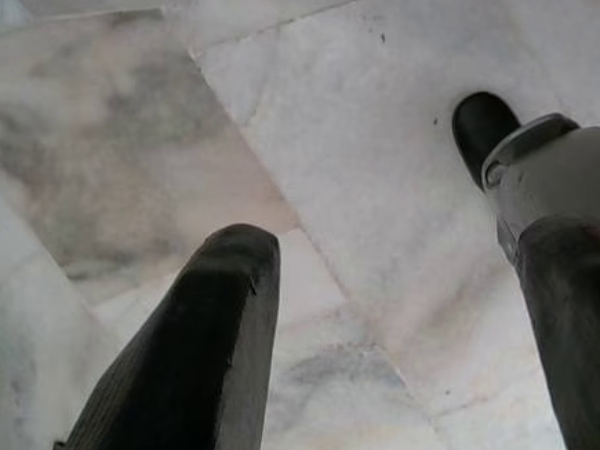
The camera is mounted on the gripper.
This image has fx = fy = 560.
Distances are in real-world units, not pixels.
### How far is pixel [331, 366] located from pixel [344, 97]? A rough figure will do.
13 inches

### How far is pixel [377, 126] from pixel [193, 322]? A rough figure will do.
22 inches

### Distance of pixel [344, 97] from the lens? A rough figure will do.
24 inches

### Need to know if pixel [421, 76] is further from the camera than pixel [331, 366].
no

